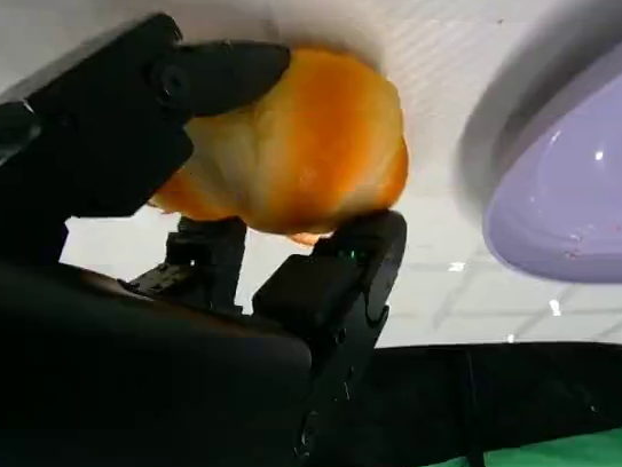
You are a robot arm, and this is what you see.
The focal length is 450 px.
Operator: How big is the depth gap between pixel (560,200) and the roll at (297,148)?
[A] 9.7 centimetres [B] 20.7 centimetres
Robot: [A] 9.7 centimetres
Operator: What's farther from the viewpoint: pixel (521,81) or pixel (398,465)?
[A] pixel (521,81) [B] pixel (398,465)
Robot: [B] pixel (398,465)
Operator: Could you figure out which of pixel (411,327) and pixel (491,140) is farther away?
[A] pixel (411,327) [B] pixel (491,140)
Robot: [A] pixel (411,327)
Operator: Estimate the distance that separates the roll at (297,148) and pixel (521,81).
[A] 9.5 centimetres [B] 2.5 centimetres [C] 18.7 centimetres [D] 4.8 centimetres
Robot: [A] 9.5 centimetres
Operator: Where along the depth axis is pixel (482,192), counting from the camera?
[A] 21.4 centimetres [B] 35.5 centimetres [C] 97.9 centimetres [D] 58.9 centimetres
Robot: [A] 21.4 centimetres
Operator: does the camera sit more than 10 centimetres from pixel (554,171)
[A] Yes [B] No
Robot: [A] Yes
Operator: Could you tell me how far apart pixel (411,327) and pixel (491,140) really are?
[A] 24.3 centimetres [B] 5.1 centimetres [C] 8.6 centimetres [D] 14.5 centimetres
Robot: [A] 24.3 centimetres
